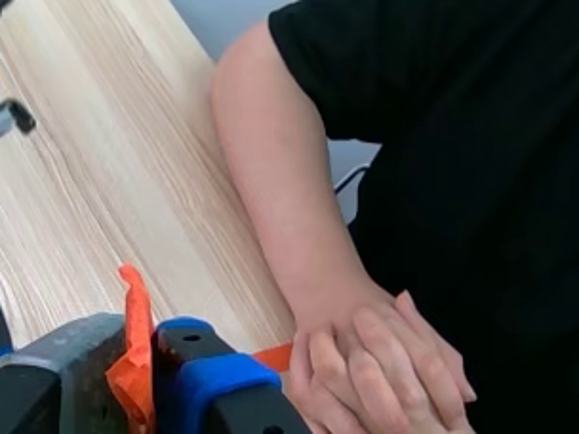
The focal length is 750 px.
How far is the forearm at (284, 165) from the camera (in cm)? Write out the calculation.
Physical size ≈ 7.7 cm
Edge pixels: (235, 182), (326, 152)
Size in the image = √((326 - 235)² + (182 - 152)²) = 96 px
Depth = focal length · physical size / size in the image = 750 · 7.7 / 96 = 60.2 cm
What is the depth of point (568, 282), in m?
0.556
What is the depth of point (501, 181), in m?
0.563
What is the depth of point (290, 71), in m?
0.622
